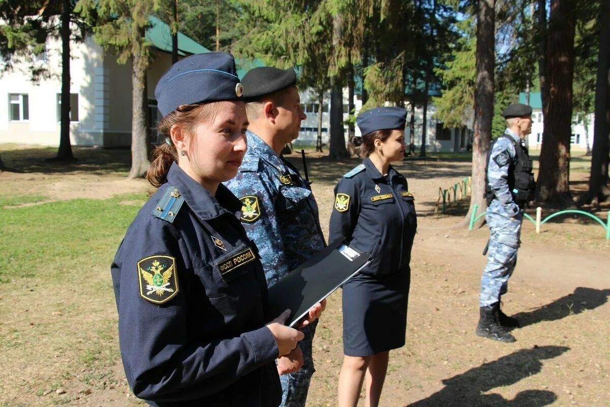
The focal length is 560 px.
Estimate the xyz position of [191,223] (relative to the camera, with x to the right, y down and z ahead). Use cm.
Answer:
(-32, 6, 158)

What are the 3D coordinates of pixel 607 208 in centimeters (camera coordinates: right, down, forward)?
(734, 12, 1360)

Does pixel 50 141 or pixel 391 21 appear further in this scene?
pixel 50 141

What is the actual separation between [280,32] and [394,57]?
292 centimetres

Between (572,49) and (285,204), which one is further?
(572,49)

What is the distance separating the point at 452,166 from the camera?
30844mm

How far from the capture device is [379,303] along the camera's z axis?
12.0 ft

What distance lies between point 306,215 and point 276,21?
13500mm

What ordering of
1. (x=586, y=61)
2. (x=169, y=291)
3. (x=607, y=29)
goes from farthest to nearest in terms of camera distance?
(x=586, y=61) > (x=607, y=29) > (x=169, y=291)

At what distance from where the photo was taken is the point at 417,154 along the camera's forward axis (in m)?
44.5

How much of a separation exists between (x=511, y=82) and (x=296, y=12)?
22.2 ft

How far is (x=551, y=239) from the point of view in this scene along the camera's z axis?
32.4ft

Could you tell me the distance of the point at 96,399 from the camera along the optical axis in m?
4.05

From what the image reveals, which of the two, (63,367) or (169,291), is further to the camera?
(63,367)

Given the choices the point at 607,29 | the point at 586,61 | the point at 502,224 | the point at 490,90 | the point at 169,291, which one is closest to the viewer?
the point at 169,291

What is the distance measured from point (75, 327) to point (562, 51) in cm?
1214

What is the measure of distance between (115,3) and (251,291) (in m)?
16.5

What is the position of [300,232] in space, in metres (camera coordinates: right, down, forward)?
(-0.02, 0.13, 2.52)

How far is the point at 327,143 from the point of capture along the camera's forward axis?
50156 mm

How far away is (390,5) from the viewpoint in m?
11.2

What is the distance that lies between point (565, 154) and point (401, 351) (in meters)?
10.3

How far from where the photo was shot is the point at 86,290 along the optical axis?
6.65 meters

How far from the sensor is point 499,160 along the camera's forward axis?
537cm
